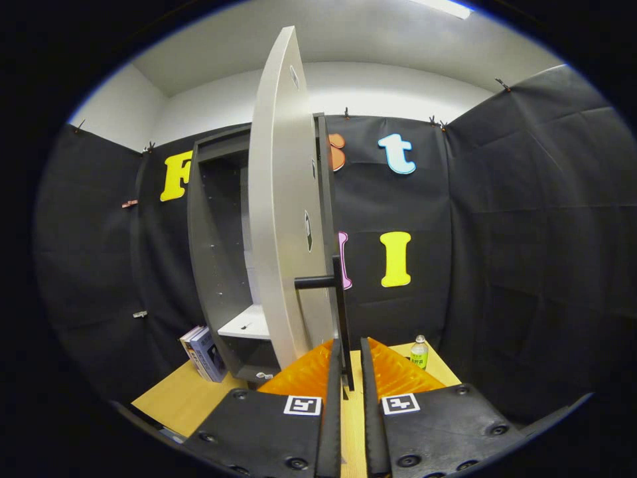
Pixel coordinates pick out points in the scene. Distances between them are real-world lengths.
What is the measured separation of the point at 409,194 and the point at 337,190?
0.370 meters

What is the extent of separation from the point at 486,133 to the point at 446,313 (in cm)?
115.5

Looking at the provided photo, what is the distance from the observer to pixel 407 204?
3.370 ft

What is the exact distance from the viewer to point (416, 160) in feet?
3.351

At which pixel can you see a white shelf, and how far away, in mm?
(247, 324), 565 mm

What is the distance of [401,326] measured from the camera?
1.047m

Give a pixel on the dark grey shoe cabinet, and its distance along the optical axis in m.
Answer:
(212, 253), 0.582 m

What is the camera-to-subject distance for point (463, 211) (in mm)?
935

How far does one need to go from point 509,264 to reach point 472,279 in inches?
10.37

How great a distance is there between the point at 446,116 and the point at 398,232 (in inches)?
38.35

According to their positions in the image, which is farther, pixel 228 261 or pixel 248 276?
pixel 248 276

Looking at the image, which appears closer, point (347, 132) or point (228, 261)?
point (228, 261)

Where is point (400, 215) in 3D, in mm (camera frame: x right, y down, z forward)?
(406, -139, 1029)

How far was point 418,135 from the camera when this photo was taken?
3.358 feet

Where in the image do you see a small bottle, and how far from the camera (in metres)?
(419, 352), 0.578 metres

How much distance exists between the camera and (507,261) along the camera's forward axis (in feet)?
2.136

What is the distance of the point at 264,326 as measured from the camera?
54.6cm

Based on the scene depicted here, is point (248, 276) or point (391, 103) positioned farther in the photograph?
point (391, 103)

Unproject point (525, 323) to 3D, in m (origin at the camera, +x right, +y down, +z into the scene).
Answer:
(0.811, 0.387, 0.500)

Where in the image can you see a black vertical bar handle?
[340,292]

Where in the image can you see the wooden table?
(186, 399)

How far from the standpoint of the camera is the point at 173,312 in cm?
88.3
